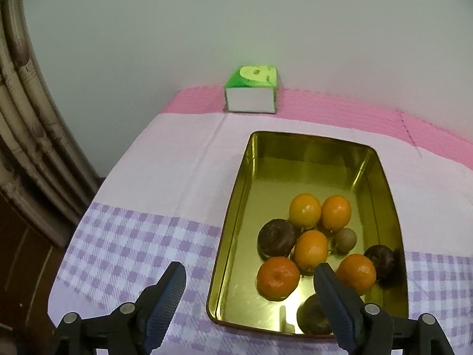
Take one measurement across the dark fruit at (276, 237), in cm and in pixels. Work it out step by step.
Actual span ≈ 4.1 cm
Endpoints: (257, 239), (297, 236)
Apparent span = √((297 - 257)² + (239 - 236)²) = 40 px
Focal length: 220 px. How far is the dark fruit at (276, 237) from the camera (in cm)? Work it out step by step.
Depth = focal length · actual span / apparent span = 220 · 4.1 / 40 = 22.5 cm
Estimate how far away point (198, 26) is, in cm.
34.9
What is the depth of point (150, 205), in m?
0.268
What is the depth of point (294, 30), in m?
0.333
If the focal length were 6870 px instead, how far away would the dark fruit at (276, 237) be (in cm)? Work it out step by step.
Depth = focal length · actual span / apparent span = 6870 · 4.1 / 40 = 704.2 cm
